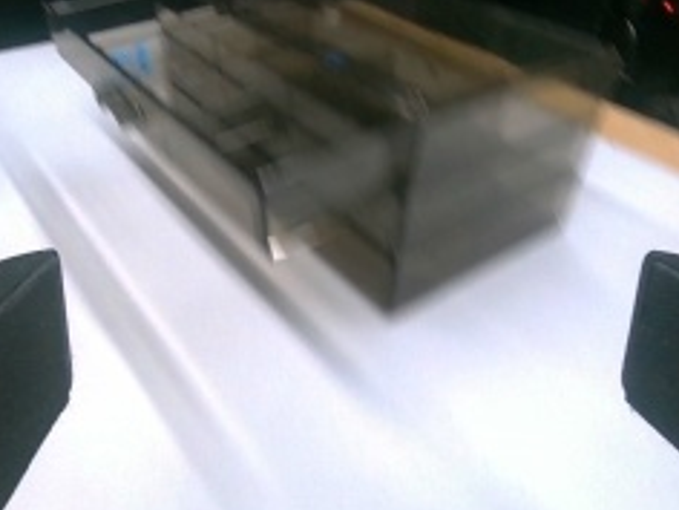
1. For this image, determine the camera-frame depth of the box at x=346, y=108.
Maybe 28.6 centimetres.
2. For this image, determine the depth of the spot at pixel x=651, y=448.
Maybe 25.9 centimetres.
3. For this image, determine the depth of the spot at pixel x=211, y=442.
Maybe 24.3 centimetres.
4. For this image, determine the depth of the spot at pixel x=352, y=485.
Maybe 23.4 centimetres.
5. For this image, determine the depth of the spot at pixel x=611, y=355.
Maybe 29.6 centimetres.
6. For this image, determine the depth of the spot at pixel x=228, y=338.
Maybe 28.6 centimetres.
